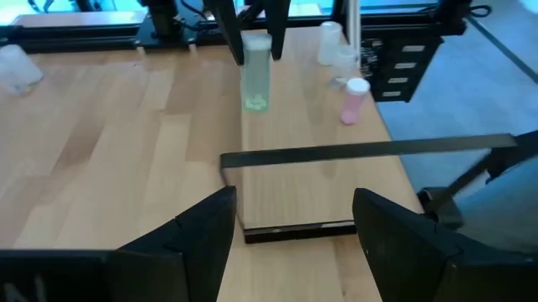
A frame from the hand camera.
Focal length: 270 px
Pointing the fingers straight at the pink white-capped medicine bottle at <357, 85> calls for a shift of 0.096 m to the right and 0.020 m up.
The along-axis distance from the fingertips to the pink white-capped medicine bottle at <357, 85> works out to 0.249 m.
